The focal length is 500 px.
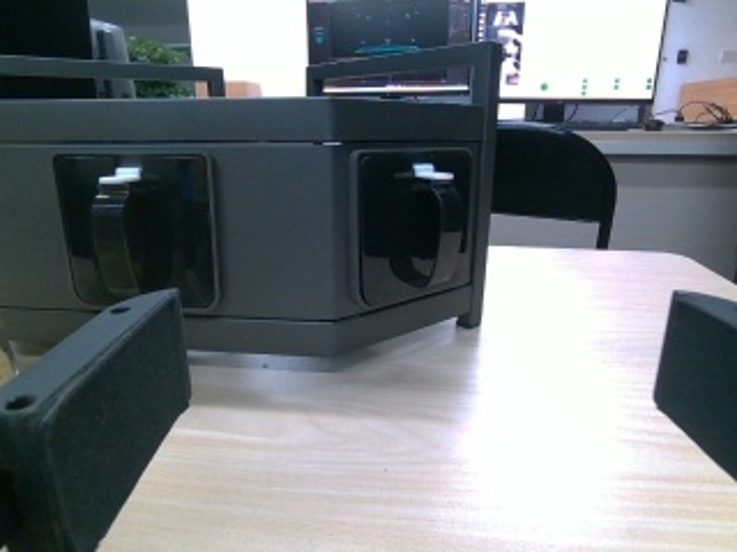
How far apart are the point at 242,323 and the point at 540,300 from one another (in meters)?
0.247

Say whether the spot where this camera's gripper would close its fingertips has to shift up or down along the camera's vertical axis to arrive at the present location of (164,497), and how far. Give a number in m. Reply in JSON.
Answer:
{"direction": "down", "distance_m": 0.068}

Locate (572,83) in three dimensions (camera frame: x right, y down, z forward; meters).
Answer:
(0.703, -0.663, 1.711)

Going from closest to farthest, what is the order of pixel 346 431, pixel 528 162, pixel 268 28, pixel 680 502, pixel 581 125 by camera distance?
pixel 680 502, pixel 346 431, pixel 528 162, pixel 581 125, pixel 268 28

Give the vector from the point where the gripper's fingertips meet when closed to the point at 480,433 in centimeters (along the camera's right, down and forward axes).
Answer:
(3.8, 5.9, 10.1)

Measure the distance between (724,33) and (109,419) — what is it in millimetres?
4691

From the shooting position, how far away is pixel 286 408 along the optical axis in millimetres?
231

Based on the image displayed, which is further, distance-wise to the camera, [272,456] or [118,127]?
[118,127]

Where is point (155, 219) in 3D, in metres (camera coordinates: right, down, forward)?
(-0.105, -0.028, 0.248)

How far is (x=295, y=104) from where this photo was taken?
0.227 metres

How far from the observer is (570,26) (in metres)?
1.664

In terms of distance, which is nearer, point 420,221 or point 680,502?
point 680,502

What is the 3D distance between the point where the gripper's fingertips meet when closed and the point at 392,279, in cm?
15.6

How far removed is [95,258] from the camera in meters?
0.260

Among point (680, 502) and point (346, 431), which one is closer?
point (680, 502)

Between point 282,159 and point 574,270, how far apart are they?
0.366 metres

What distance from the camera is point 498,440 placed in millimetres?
209

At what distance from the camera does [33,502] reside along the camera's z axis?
5.9 centimetres

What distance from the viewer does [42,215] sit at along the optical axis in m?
0.259

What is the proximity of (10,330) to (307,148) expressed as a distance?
200 millimetres

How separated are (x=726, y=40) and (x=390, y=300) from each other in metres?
4.519

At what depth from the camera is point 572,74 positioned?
1.703m

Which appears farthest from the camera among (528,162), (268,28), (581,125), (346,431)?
(268,28)

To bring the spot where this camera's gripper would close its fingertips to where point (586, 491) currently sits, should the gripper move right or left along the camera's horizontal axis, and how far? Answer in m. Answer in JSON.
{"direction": "right", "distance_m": 0.068}

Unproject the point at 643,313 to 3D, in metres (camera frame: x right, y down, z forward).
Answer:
(0.206, 0.028, 0.370)

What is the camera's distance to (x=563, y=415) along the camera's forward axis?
22.8cm

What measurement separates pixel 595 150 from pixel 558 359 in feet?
2.249
